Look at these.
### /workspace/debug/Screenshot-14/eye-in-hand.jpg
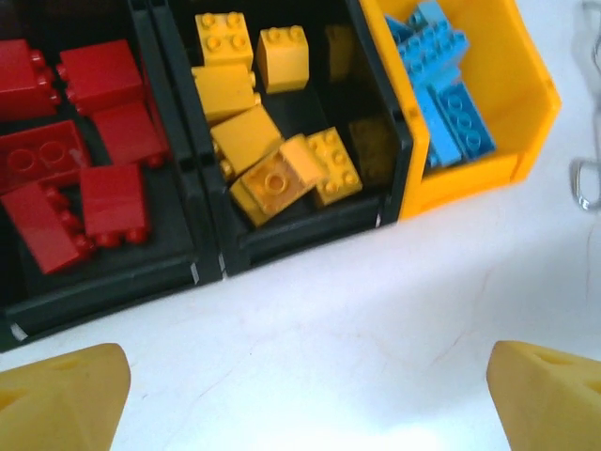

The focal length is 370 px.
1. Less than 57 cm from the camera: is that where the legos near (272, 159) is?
Yes.
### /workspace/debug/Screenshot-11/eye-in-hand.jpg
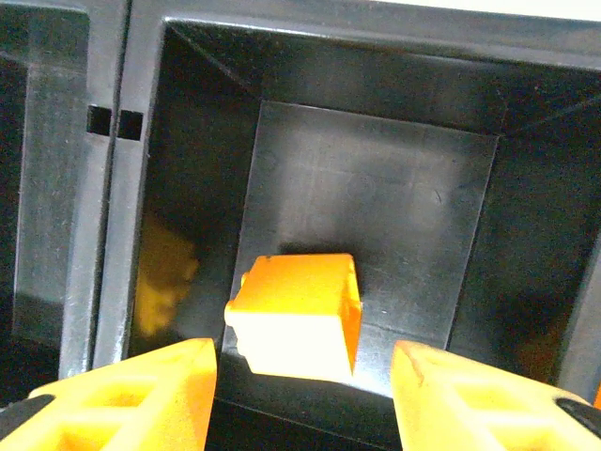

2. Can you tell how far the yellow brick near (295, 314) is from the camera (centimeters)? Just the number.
11.7
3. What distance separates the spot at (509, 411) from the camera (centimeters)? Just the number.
6.0
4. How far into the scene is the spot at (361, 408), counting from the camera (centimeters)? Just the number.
16.6
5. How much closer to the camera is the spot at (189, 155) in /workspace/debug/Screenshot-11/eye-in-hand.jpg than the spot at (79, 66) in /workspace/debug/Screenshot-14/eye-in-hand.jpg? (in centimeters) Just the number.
10.6
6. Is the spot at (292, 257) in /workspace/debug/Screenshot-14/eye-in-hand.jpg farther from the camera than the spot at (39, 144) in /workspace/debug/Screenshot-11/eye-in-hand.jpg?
Yes.
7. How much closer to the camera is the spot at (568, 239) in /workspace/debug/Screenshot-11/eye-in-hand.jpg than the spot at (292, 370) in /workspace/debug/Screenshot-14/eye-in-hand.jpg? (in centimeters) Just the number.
16.2
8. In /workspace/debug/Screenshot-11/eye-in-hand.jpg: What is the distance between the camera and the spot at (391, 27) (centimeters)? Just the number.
7.7
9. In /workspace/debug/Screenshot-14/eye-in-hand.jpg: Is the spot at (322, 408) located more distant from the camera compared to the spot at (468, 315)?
No.
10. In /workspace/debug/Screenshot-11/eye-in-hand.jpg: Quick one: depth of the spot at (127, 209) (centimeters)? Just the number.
9.2
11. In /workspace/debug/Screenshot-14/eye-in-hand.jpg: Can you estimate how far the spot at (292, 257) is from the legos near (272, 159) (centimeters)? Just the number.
7.2
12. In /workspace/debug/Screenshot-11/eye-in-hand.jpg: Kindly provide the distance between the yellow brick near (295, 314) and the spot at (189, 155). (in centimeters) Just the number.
5.9
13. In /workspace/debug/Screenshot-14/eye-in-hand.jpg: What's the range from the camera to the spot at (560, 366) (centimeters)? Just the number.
7.5
